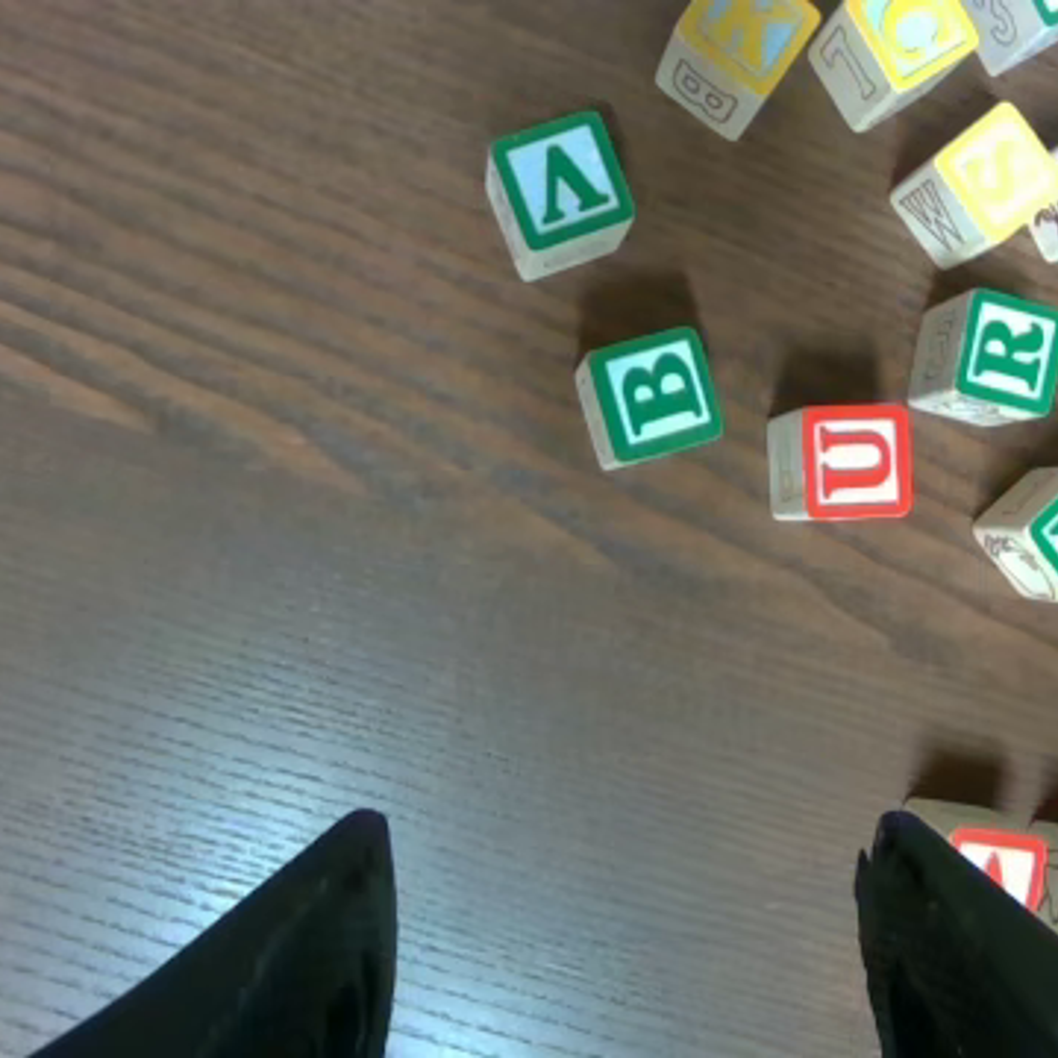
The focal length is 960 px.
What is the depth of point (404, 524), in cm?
26.6
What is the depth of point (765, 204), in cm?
28.2
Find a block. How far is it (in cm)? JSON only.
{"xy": [551, 177], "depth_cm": 24.2}
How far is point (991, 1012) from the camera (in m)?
0.06
